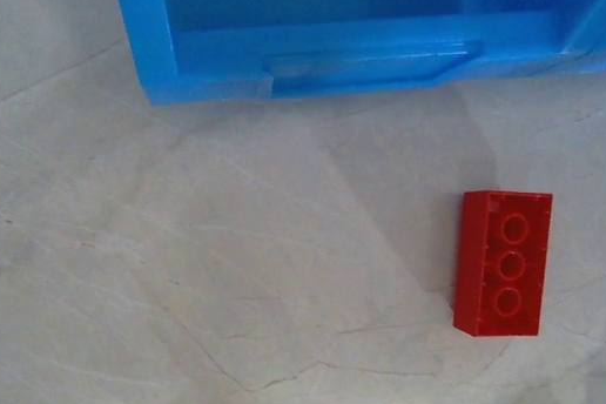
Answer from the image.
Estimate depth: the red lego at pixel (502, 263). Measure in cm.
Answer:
roughly 20.2 cm
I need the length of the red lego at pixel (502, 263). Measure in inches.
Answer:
roughly 2.5 in
